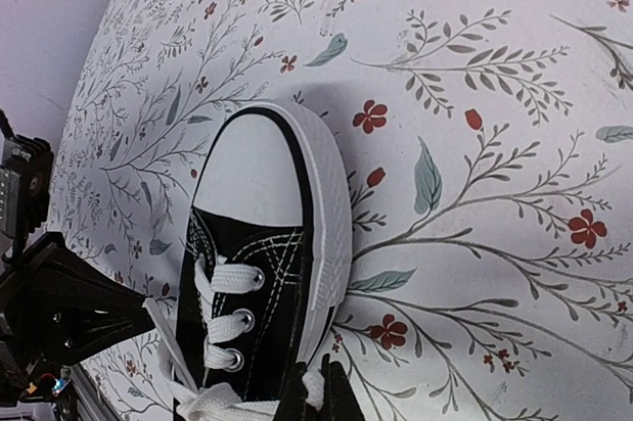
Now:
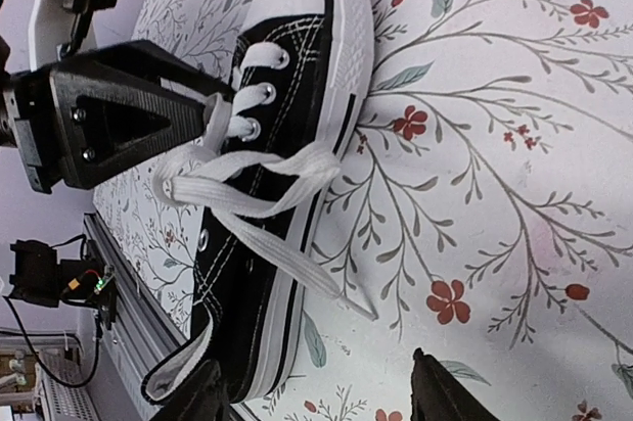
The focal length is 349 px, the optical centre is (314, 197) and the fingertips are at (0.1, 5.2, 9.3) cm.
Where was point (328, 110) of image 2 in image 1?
[309, 330]
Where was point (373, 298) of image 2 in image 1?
out of view
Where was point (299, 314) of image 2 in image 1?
out of view
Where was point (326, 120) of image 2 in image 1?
[307, 337]
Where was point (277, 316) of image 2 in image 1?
out of view
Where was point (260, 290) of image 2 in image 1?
out of view
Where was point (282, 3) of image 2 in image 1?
[252, 204]
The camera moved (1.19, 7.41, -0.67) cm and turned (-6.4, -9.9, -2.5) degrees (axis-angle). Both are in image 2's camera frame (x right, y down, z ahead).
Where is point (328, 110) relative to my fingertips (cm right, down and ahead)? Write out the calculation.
In image 1: (309, 330)
Lens distortion: small
Corrected for the turn = (309, 330) rotated by (6.4, 9.9, 2.5) degrees = (364, 289)
Parallax in y = 289 - 110 = 179 px
Pixels from centre = 289 - 197 = 92 px
Depth = (focal length · move down - pixels from centre · move ahead) / parallax = (349 · 7.41 - 92 · (-0.67)) / 179 = (2586.09 - (-61.64)) / 179 = 2647.73 / 179 = 14.8 cm
Right of the camera = (x - centre x) · depth / focal length = (328 - 314) · 14.8 / 349 = 0.6 cm
Down from the camera = (y - centre y) · depth / focal length = (110 - 197) · 14.8 / 349 = -3.7 cm
From the fingertips = (right, down, depth) - fingertips = (0.6, -3.7, 14.8) - (0.1, 5.2, 9.3) = (0.5, -8.9, 5.5) cm
If I closed now, would that point be between the fingertips? no
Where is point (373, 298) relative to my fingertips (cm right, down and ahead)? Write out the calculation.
In image 1: out of view, so can't triangulate
Depth ≈ 14.3 cm
Right of the camera ≈ 2.5 cm
Down from the camera ≈ 4.3 cm
From the fingertips = (right, down, depth) - fingertips = (2.5, 4.3, 14.3) - (0.1, 5.2, 9.3) = (2.4, -0.9, 5.0) cm
If I closed now, would that point be between the fingertips? no
